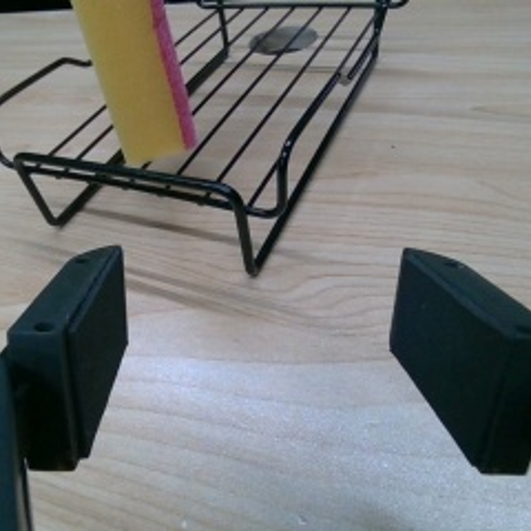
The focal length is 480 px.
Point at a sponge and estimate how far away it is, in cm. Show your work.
Position in the image: (125, 25)
Endpoints: (100, 83), (177, 63)
Apparent size = √((177 − 100)² + (83 − 63)²) = 80 px
Physical size ≈ 2.9 cm
Distance = focal length × physical size / apparent size = 480 × 2.9 / 80 = 17.4 cm
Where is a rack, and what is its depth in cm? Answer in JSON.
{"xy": [277, 60], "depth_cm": 32.4}
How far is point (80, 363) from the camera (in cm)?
7.2
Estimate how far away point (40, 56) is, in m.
0.415
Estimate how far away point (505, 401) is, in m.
0.070
